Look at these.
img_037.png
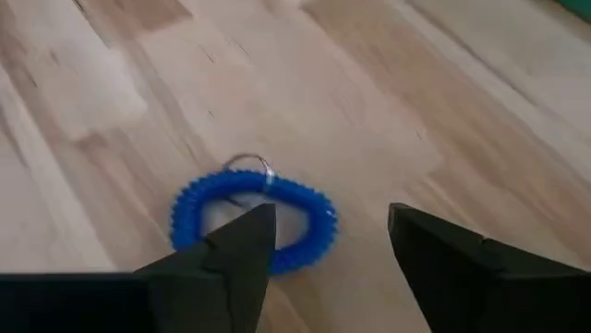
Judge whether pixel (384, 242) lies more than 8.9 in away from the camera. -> no
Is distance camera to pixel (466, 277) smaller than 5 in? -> yes
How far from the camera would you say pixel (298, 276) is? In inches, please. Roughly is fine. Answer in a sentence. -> The distance from the camera to pixel (298, 276) is 5 in.
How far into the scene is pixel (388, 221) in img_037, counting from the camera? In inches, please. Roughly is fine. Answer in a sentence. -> The z-distance from the camera to pixel (388, 221) in img_037 is 5 in.
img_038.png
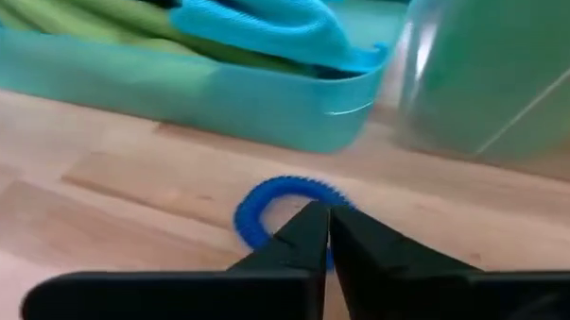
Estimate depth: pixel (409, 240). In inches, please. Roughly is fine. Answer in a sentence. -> The range from the camera to pixel (409, 240) is 3 in.
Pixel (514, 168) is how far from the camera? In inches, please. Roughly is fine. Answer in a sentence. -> The camera is separated from pixel (514, 168) by 6 in.
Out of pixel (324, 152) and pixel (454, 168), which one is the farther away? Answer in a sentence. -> Looking at pixel (324, 152) and pixel (454, 168), the one further back is pixel (324, 152).
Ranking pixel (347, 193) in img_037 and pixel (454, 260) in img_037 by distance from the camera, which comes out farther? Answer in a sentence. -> Of the pair pixel (347, 193) in img_037 and pixel (454, 260) in img_037, the one farther out is pixel (347, 193) in img_037.
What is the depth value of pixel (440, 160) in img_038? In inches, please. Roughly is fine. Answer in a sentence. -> The estimated depth of pixel (440, 160) in img_038 from the camera is 7 in.
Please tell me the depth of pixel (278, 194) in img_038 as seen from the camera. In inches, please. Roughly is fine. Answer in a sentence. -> The distance from the camera to pixel (278, 194) in img_038 is 7 in.
